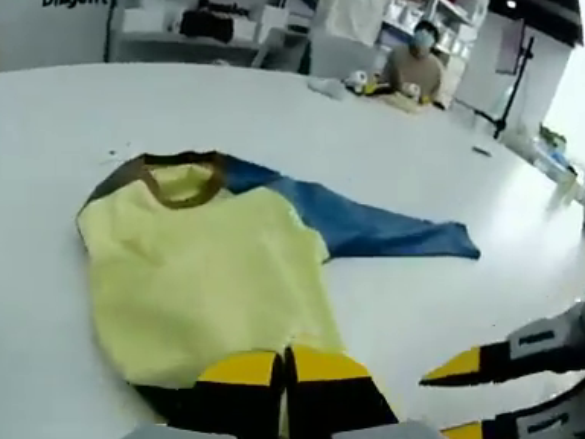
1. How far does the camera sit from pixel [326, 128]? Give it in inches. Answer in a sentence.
In camera coordinates, pixel [326, 128] has a depth of 28.9 in.
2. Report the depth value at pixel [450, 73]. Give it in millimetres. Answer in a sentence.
Pixel [450, 73] has a depth from the camera of 3885 mm.
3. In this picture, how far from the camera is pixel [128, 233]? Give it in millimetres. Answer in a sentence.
The distance between the lens and pixel [128, 233] is 274 mm.
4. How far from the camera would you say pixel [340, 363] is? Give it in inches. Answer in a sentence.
Pixel [340, 363] has a depth from the camera of 3.6 in.
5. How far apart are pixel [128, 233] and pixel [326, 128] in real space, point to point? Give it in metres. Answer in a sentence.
Measured in 3D, the distance from pixel [128, 233] to pixel [326, 128] is 0.564 m.
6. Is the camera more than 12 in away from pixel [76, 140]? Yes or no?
Yes.
